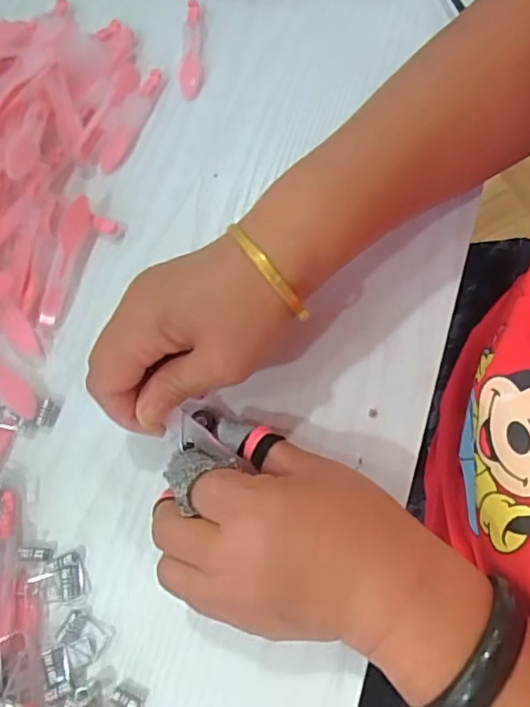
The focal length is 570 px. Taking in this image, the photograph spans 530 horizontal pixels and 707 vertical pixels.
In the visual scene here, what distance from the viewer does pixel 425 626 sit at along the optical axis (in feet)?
0.735

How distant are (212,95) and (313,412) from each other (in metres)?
0.220

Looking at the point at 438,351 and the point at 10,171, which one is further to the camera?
the point at 10,171

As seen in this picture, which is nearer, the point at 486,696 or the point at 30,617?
the point at 486,696

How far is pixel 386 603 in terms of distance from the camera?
229 mm

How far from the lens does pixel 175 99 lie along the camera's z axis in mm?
374

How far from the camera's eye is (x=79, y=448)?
320 millimetres

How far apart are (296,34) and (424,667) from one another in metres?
0.390

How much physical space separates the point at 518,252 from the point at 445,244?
0.195m

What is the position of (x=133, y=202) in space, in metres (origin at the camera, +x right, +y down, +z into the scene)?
(-0.076, -0.093, 0.360)

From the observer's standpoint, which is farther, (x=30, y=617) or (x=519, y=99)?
(x=30, y=617)

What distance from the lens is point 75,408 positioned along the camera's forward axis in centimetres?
32.6

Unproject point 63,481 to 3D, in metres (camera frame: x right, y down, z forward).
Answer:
(-0.100, 0.065, 0.317)

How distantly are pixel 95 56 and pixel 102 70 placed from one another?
0.012 meters

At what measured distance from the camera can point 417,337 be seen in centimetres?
30.8

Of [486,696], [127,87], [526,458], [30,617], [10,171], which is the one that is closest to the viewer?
[486,696]

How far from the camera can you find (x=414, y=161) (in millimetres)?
264

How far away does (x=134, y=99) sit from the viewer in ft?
1.218

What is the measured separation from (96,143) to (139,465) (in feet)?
0.656

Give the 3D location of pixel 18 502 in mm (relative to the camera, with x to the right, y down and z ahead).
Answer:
(-121, 75, 318)

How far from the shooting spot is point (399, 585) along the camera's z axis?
0.231m

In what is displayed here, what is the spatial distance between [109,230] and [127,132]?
70 mm

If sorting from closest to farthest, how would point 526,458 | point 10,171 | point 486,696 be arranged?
point 486,696 → point 526,458 → point 10,171
